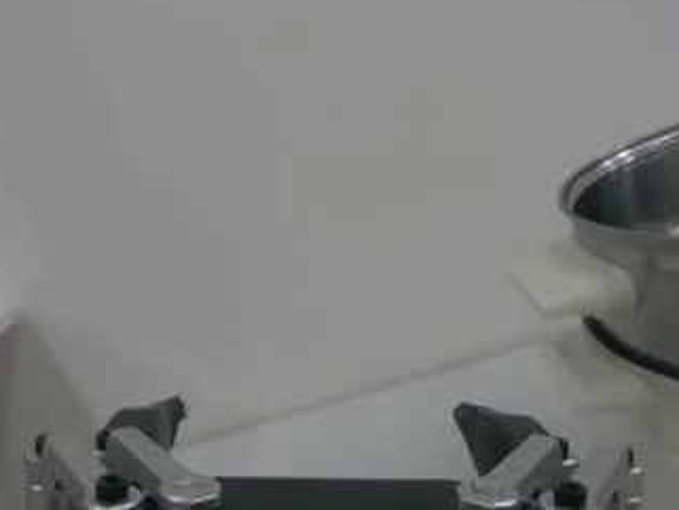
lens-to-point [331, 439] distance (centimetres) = 67.3
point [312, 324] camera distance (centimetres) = 72.7
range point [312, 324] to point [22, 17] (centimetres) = 41.5
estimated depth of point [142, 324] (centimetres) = 72.3
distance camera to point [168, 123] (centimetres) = 67.1
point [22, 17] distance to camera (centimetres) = 64.4
